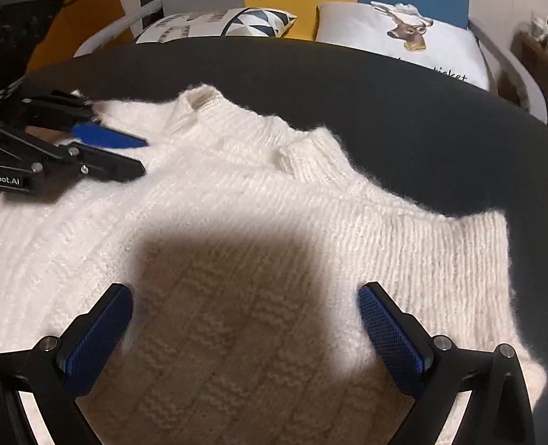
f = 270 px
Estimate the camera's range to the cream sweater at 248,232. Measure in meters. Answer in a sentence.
The camera sees the cream sweater at 248,232 at a depth of 0.141 meters.
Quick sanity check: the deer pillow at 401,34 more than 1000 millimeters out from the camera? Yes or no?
No
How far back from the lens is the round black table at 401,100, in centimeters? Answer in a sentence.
The round black table at 401,100 appears at a camera distance of 24.6 centimeters.
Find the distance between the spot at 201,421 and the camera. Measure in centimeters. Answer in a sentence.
Measured from the camera, the spot at 201,421 is 8.7 centimeters away.
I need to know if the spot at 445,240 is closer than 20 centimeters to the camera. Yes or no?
Yes
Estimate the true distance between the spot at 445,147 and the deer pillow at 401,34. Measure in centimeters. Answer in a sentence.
Between the spot at 445,147 and the deer pillow at 401,34, the distance is 53.7 centimeters.
